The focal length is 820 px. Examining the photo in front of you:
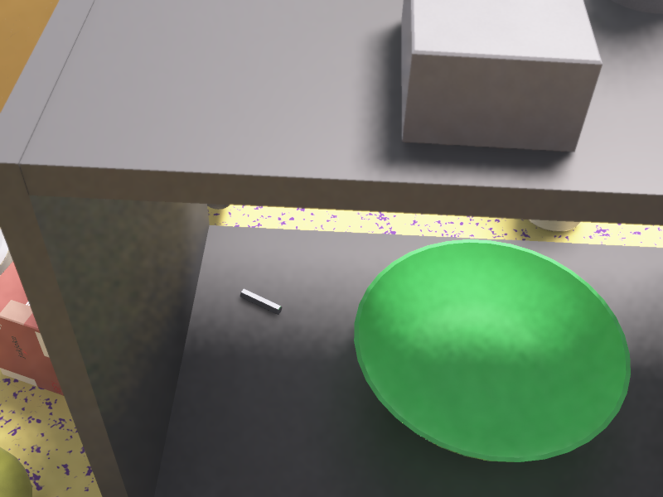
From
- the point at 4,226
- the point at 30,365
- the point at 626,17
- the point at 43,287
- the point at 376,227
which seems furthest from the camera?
the point at 376,227

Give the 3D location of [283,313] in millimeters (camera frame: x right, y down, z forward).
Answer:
(-36, 48, 604)

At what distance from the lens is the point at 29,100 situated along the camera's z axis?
0.290 meters

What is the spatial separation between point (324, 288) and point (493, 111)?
0.367 m

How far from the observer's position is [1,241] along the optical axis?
0.618 meters

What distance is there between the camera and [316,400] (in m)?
0.553

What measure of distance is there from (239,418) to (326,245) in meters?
0.170

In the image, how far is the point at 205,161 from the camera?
0.887ft

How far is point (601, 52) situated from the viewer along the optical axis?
0.322 m

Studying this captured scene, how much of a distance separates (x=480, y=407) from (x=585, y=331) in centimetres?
9.4

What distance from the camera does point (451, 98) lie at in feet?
0.870

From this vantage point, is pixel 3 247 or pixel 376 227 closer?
pixel 3 247

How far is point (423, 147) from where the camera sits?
0.915 ft

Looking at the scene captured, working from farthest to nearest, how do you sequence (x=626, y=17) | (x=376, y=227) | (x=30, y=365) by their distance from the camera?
(x=376, y=227), (x=30, y=365), (x=626, y=17)

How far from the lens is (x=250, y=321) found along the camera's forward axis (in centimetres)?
59.8

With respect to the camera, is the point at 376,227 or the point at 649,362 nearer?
the point at 649,362

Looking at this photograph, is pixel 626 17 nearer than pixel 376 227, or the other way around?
pixel 626 17

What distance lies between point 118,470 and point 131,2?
22.9cm

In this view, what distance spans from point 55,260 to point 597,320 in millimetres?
390

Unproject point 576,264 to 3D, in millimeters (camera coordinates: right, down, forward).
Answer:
(194, 13, 646)

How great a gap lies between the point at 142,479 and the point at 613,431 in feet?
1.002

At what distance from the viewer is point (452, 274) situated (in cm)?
60.5

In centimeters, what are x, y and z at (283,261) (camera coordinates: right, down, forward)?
(-3.8, 1.0, 64.0)
